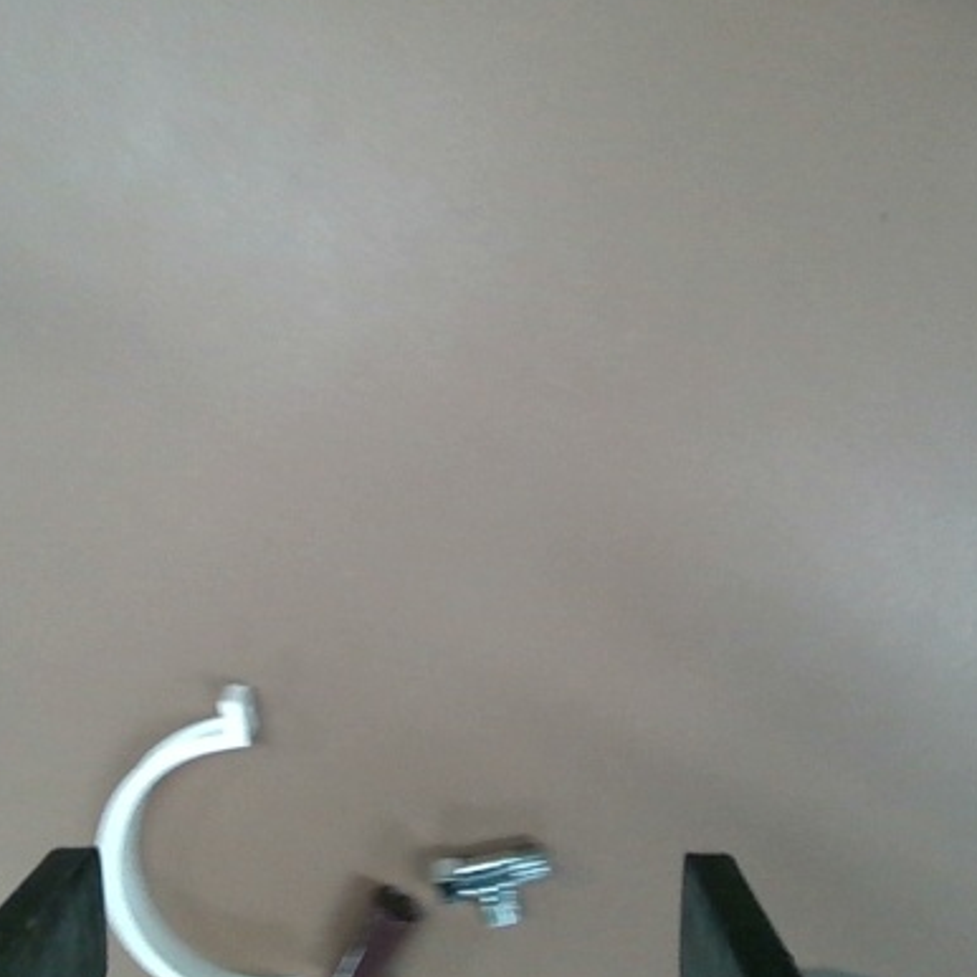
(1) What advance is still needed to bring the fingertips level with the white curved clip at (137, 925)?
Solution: 354 mm
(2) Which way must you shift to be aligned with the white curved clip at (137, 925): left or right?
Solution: left
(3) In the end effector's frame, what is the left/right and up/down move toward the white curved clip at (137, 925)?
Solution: 163 mm to the left, 181 mm down
